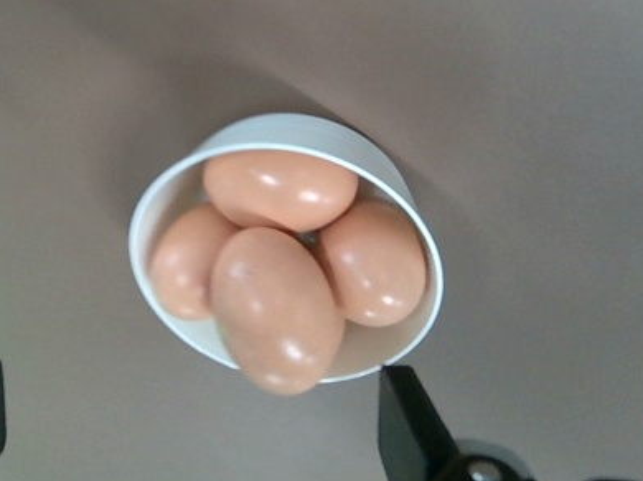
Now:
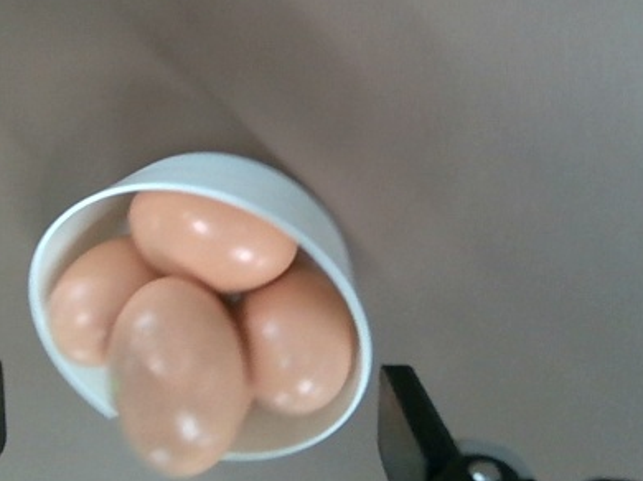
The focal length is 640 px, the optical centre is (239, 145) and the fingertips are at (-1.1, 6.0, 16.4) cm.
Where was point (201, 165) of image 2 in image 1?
[258, 125]
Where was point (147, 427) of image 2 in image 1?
[257, 356]
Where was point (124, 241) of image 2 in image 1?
[205, 206]
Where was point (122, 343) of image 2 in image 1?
[222, 293]
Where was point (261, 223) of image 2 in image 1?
[321, 164]
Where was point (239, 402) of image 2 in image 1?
[334, 322]
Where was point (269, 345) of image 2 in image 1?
[350, 270]
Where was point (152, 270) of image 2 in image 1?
[234, 226]
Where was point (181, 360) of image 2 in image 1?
[275, 297]
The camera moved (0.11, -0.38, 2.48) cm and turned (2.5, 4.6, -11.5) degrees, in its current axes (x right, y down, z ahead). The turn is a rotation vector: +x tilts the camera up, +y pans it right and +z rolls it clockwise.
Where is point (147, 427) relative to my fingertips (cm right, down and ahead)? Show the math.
In image 1: (257, 356)
Lens distortion: small
With the camera's turn undone = (257, 356) rotated by (-2.5, -4.6, 11.5) degrees = (160, 382)
Disparity in y = 382 - 427 = -45 px
Pixels from centre = 382 - 145 = 237 px
Depth = (focal length * move down - pixels from centre * move ahead) / disparity = (640 * (-0.38) - 237 * 2.48) / (-45) = (-243.2 - 587.76) / (-45) = -830.96 / (-45) = 18.5 cm
Right of the camera = (x - centre x) * depth / focal length = (147 - 239) * 18.5 / 640 = -2.7 cm
Down from the camera = (y - centre y) * depth / focal length = (427 - 145) * 18.5 / 640 = 8.2 cm
From the fingertips = (right, down, depth) - fingertips = (-2.7, 8.2, 18.5) - (-1.1, 6.0, 16.4) = (-1.6, 2.2, 2.1) cm
Is that point where the fingertips would close? no
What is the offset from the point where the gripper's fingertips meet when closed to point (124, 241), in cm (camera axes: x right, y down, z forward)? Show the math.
In image 1: (205, 206)
Lens distortion: small
With the camera's turn undone = (205, 206) rotated by (-2.5, -4.6, 11.5) degrees = (139, 221)
Disparity in y = 221 - 241 = -20 px
Pixels from centre = 221 - 145 = 76 px
Depth = (focal length * move down - pixels from centre * move ahead) / disparity = (640 * (-0.38) - 76 * 2.48) / (-20) = (-243.2 - 188.48) / (-20) = -431.68 / (-20) = 21.6 cm
Right of the camera = (x - centre x) * depth / focal length = (124 - 239) * 21.6 / 640 = -3.9 cm
Down from the camera = (y - centre y) * depth / focal length = (241 - 145) * 21.6 / 640 = 3.2 cm
From the fingertips = (right, down, depth) - fingertips = (-3.9, 3.2, 21.6) - (-1.1, 6.0, 16.4) = (-2.8, -2.8, 5.2) cm
Is that point where the fingertips would close? no
